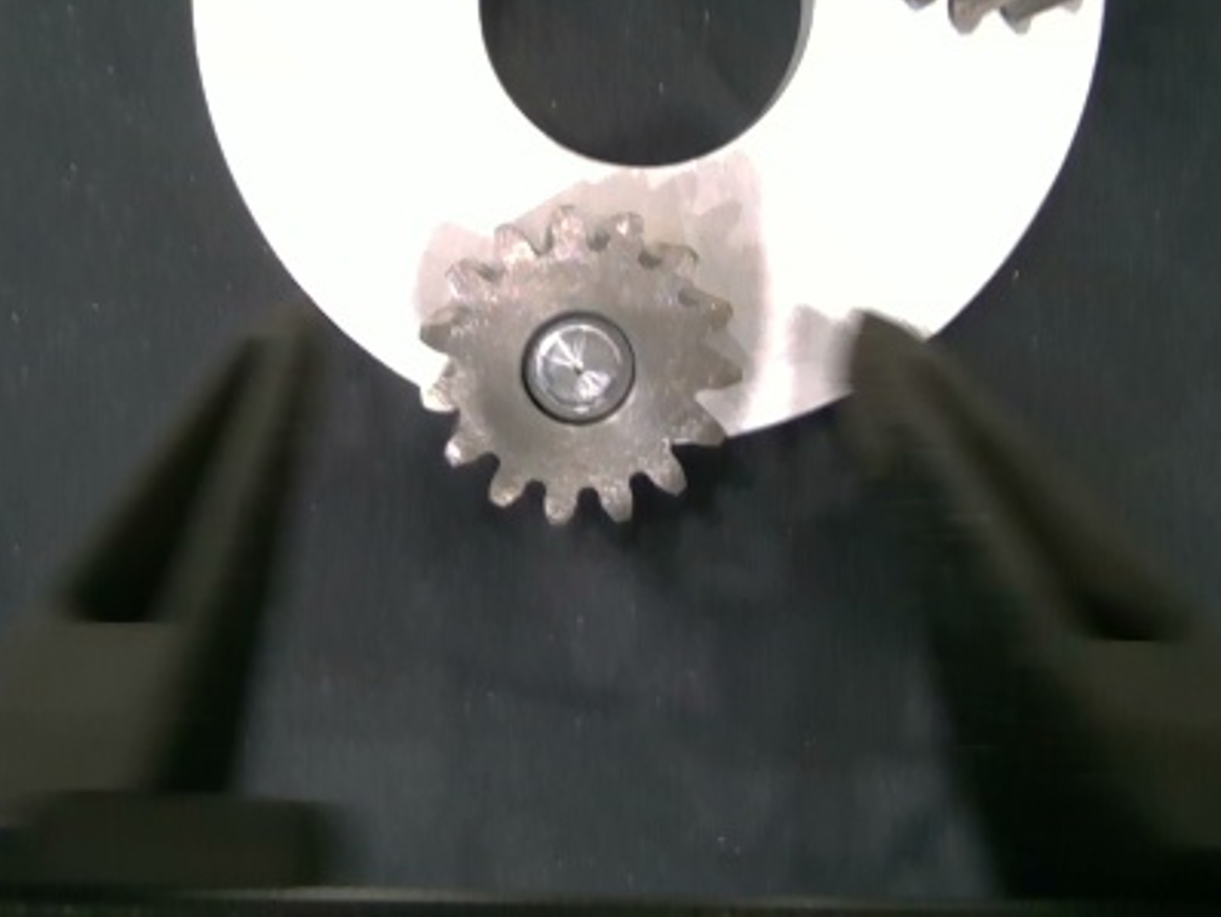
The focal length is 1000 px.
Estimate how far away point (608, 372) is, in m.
0.13
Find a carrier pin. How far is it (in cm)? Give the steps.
Pixel: (578, 366)
Edges: (523, 369), (633, 369)
Size in pixels = 633 - 523 = 110 px
Actual size: about 1.4 cm
Depth = focal length * actual size / size in pixels = 1000 * 1.4 / 110 = 12.7 cm
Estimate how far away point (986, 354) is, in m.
0.17
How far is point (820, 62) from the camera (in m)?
0.15
